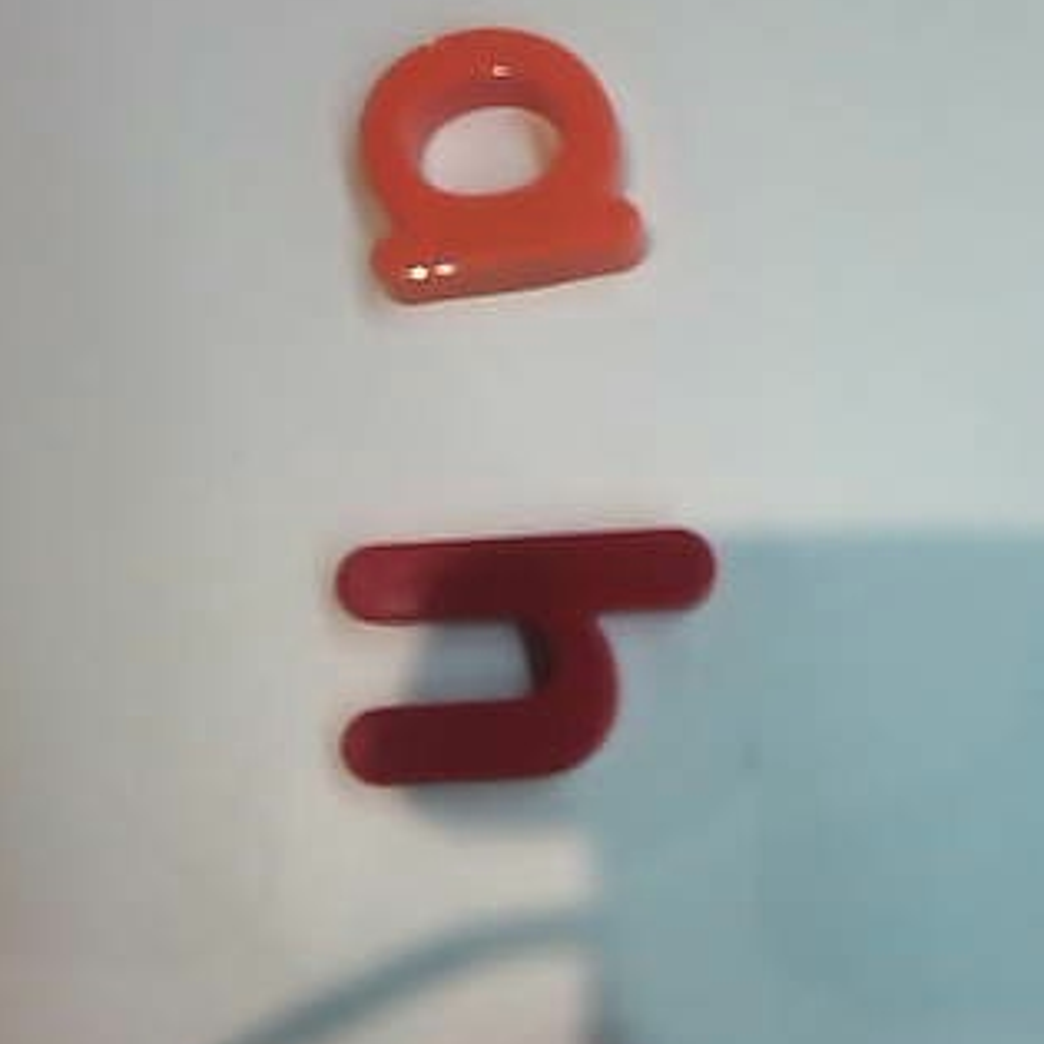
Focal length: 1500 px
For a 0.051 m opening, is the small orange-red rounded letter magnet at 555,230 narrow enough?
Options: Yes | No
Yes
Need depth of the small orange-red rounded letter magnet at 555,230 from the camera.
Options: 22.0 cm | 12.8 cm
12.8 cm
